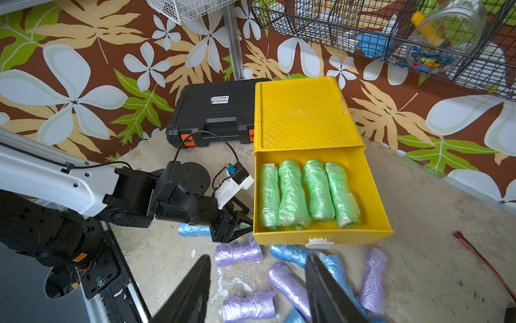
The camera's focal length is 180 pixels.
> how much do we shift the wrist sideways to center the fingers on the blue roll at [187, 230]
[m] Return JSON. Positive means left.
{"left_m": 0.174}
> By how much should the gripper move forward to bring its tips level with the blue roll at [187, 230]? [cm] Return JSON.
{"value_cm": 26.3}
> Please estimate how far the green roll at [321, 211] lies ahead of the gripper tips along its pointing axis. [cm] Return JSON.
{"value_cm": 15.8}
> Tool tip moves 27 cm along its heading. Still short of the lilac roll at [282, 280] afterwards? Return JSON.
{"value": false}
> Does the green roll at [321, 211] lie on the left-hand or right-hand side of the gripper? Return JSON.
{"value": "right"}
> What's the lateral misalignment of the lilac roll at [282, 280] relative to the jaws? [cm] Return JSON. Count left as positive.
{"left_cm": -4.9}
